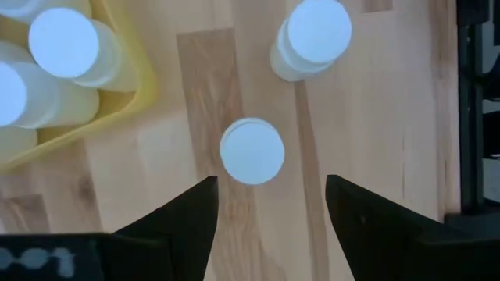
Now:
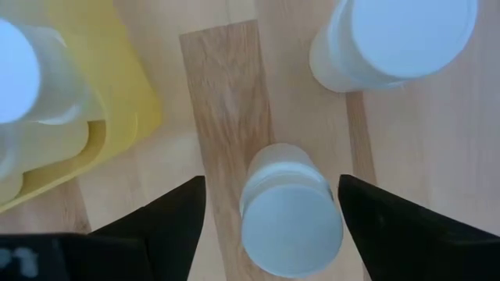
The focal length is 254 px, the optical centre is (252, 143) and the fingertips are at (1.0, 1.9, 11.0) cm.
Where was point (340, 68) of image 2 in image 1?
[286, 60]
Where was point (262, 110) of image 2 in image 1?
[235, 93]
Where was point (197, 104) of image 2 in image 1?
[187, 86]
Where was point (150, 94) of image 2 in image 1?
[154, 75]
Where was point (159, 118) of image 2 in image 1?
[157, 95]
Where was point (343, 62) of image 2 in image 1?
[288, 56]
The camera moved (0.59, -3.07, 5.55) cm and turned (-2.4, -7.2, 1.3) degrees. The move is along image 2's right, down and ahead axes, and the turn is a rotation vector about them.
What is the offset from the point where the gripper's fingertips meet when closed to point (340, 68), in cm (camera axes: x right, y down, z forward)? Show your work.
Match in image 1: (286, 60)
Lens distortion: small
Corrected for the turn = (286, 60) rotated by (2.4, 7.2, -1.3) degrees = (318, 45)
Parallax in y = 45 - 68 = -23 px
Pixels from centre = 45 - 143 = -98 px
Depth = (focal length · move down - pixels from centre · move ahead) / parallax = (254 · (-3.07) - (-98) · 5.55) / (-23) = (-779.78 - (-543.9)) / (-23) = -235.88 / (-23) = 10.3 cm
Right of the camera = (x - centre x) · depth / focal length = (340 - 252) · 10.3 / 254 = 3.6 cm
Down from the camera = (y - centre y) · depth / focal length = (68 - 143) · 10.3 / 254 = -3.0 cm
From the fingertips = (right, down, depth) - fingertips = (3.6, -3.0, 10.3) - (1.0, 1.9, 11.0) = (2.6, -4.9, -0.7) cm
Is that point where the fingertips would close? no
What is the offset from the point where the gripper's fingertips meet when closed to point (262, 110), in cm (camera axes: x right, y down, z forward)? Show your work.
Match in image 1: (235, 93)
Lens distortion: small
Corrected for the turn = (235, 93) rotated by (2.4, 7.2, -1.3) degrees = (266, 82)
Parallax in y = 82 - 110 = -28 px
Pixels from centre = 82 - 143 = -61 px
Depth = (focal length · move down - pixels from centre · move ahead) / parallax = (254 · (-3.07) - (-61) · 5.55) / (-28) = (-779.78 - (-338.55)) / (-28) = -441.23 / (-28) = 15.8 cm
Right of the camera = (x - centre x) · depth / focal length = (262 - 252) · 15.8 / 254 = 0.6 cm
Down from the camera = (y - centre y) · depth / focal length = (110 - 143) · 15.8 / 254 = -2.1 cm
From the fingertips = (right, down, depth) - fingertips = (0.6, -2.1, 15.8) - (1.0, 1.9, 11.0) = (-0.4, -4.0, 4.8) cm
Is that point where the fingertips would close? no
